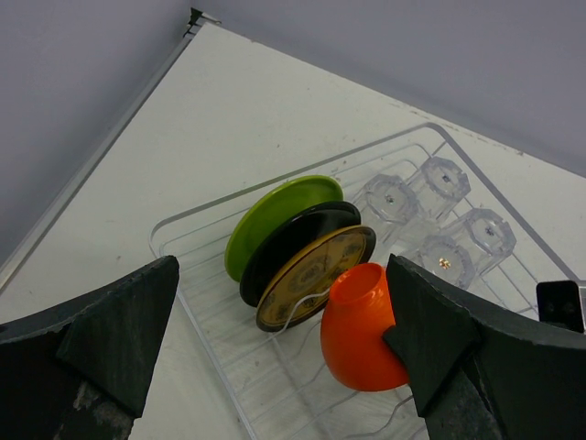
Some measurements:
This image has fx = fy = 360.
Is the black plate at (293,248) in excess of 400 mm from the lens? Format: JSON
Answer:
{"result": false}
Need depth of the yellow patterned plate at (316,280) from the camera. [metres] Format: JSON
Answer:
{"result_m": 0.365}
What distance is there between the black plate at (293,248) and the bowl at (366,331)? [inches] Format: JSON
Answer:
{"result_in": 3.9}
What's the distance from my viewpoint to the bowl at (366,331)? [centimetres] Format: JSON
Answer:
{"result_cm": 25.6}
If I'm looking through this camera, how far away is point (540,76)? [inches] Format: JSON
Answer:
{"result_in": 23.9}
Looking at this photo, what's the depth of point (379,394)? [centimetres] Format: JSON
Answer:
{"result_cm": 39.9}
